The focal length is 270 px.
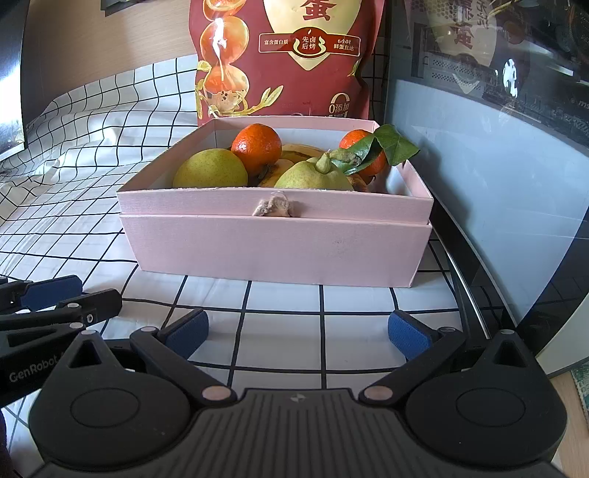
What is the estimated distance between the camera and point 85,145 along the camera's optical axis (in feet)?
1.193

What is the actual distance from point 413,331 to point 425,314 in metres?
0.064

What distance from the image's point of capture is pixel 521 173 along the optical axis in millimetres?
98

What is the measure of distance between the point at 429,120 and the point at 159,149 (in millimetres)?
386

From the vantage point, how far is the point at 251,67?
27.7 cm

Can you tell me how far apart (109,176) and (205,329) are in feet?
1.167

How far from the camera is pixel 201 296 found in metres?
0.168

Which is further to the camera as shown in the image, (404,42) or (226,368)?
(404,42)

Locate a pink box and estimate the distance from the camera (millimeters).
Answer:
(276,250), 162 millimeters

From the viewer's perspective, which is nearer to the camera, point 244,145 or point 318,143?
point 244,145

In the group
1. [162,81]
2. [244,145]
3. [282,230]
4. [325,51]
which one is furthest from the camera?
[162,81]

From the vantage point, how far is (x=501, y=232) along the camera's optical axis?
117 millimetres

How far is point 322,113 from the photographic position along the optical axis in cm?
29.6

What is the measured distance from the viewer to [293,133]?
298 mm

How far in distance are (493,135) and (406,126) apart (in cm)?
16.7

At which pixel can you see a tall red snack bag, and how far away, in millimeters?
(287, 59), 264 millimeters

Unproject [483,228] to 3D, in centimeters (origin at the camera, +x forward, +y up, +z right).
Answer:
(13.7, 1.1, 11.0)

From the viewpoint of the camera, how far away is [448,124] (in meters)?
0.175

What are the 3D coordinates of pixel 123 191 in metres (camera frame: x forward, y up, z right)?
(0.152, 0.037, -0.115)
